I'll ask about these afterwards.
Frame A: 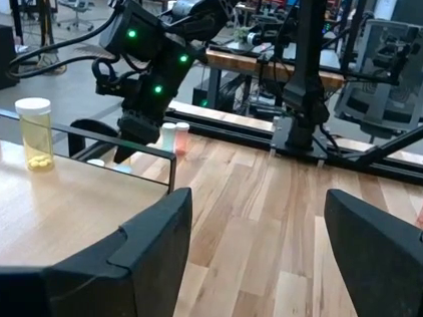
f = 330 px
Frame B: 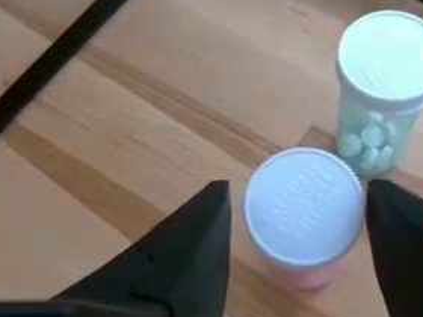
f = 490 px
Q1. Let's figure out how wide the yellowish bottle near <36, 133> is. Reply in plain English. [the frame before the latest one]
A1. Roughly 25 millimeters.

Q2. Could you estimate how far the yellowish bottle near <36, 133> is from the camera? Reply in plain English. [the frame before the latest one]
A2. Its depth is about 281 millimeters.

